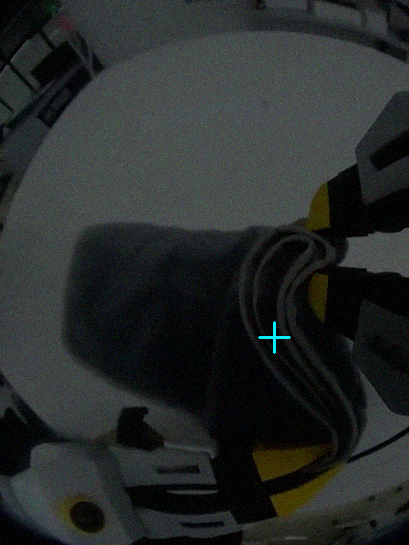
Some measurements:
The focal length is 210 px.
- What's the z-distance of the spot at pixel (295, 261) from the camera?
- Somewhere near 3.8 in.
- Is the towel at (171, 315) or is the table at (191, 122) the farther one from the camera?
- The table sits farther back.
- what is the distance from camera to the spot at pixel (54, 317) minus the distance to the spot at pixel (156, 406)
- 2.6 in more distance.
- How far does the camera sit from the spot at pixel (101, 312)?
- 8.2 in, roughly.
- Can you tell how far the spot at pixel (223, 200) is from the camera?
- Approximately 8.6 in.
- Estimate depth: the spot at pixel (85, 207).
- 11.0 in from the camera.
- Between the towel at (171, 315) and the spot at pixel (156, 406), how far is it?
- Best guess: 4.2 in.
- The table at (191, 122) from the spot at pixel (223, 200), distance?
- Estimated: 6.4 in.
